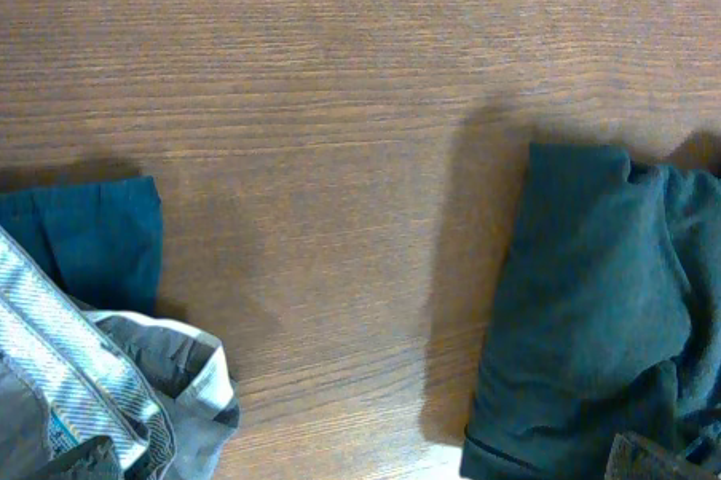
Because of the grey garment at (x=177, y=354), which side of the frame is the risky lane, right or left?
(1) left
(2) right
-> 1
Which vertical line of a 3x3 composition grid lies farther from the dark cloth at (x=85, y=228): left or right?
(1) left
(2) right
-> 2
